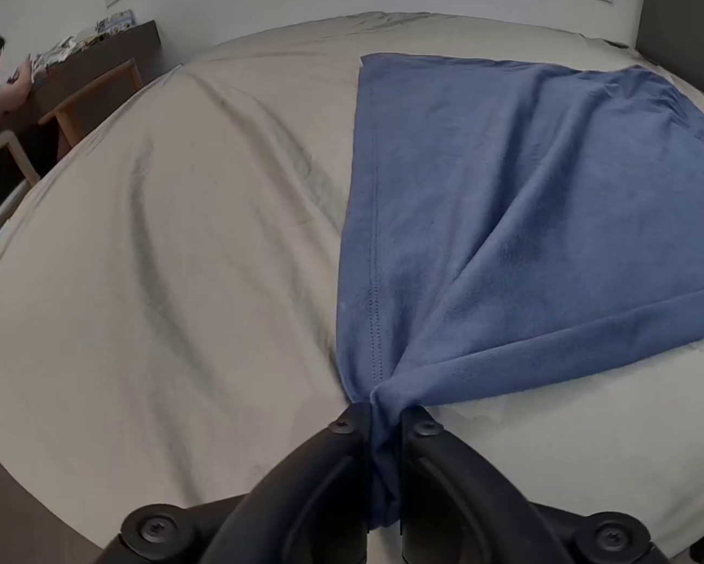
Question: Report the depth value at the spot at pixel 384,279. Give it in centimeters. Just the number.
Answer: 15.1

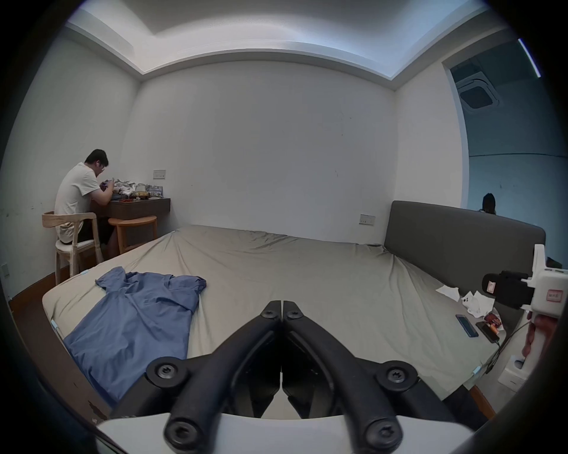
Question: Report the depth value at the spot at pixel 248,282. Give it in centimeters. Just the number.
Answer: 68.7

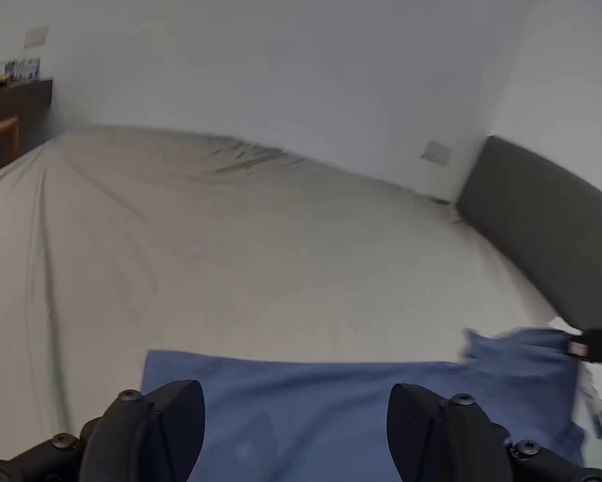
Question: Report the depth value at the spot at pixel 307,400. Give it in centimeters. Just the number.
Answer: 25.9

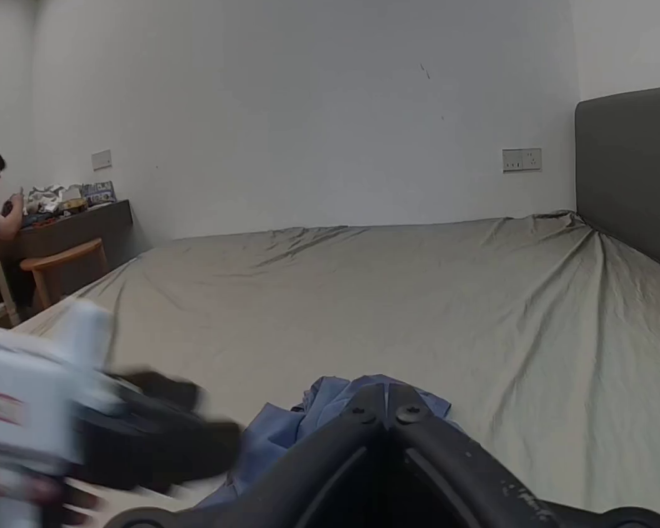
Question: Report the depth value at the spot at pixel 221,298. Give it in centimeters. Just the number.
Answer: 96.6

